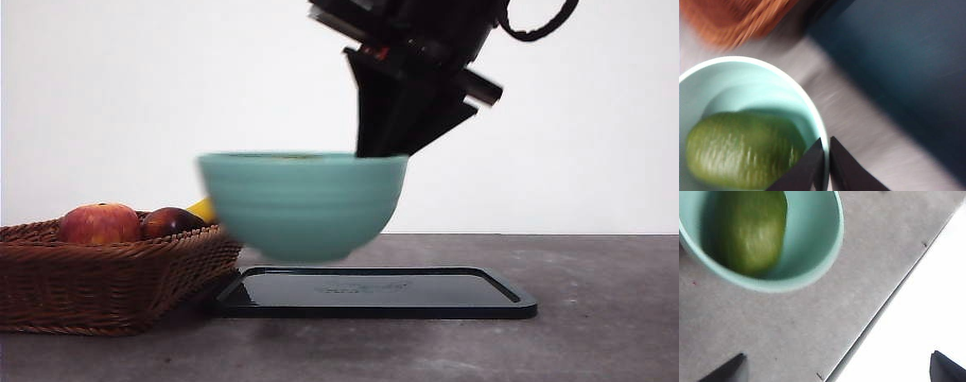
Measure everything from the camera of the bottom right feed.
How far should the end effector advance along its axis to be level with the avocado at [752, 223]? Answer in a sentence. That'd be 16.3 centimeters.
For a straight-on approach to the avocado at [752, 223], what lateral and vertical repositioning does the gripper need first? Reply in plain English. 6.5 centimeters to the left and 0.8 centimeters up, then it's aligned.
